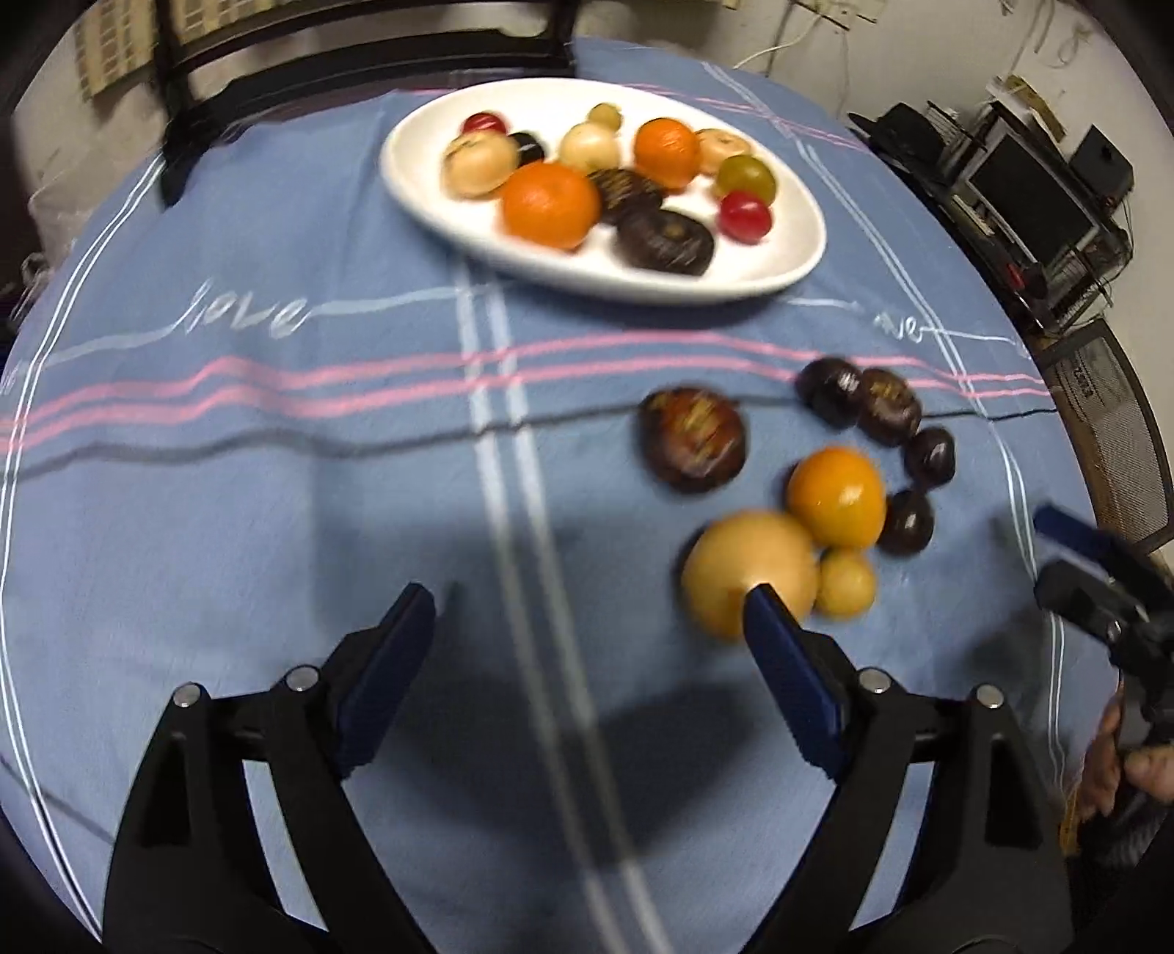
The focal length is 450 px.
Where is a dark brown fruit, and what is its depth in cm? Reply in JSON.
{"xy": [690, 428], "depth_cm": 15.2}
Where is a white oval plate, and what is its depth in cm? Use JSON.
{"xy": [544, 107], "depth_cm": 24.8}
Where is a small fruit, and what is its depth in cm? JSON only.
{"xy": [743, 216], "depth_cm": 20.8}
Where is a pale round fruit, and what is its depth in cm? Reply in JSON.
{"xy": [752, 548], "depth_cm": 13.0}
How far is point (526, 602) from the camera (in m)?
0.138
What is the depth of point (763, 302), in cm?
21.6
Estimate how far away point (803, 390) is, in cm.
18.9
